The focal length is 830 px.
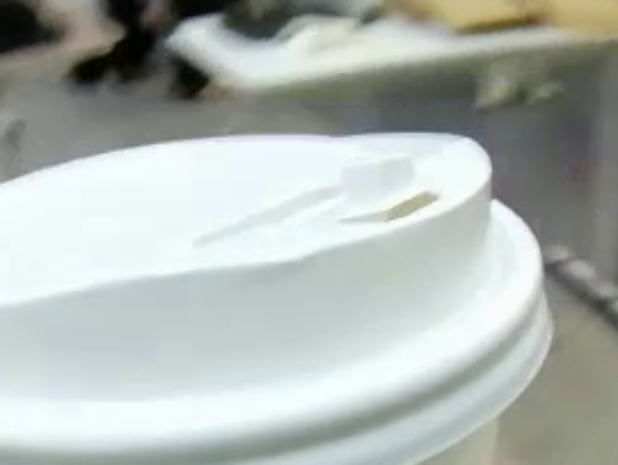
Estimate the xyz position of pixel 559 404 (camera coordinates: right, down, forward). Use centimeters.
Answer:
(63.4, 41.0, 199.9)

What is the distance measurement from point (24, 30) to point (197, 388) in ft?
6.72

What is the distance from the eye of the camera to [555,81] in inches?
168.39

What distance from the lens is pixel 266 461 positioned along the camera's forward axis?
2.59 inches

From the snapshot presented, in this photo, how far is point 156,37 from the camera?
4668 millimetres

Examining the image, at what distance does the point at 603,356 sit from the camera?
2166 millimetres

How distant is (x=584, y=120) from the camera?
3.75 m

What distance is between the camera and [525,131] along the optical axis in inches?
144.45

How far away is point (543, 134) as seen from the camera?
3644 millimetres

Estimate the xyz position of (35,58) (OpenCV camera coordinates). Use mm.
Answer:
(-634, -426, 1883)

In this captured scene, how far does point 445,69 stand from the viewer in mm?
1636

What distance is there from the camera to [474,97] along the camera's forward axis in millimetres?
4125

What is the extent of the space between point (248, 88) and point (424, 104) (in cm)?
260.8

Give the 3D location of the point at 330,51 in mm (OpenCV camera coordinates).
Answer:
(49, -368, 1676)
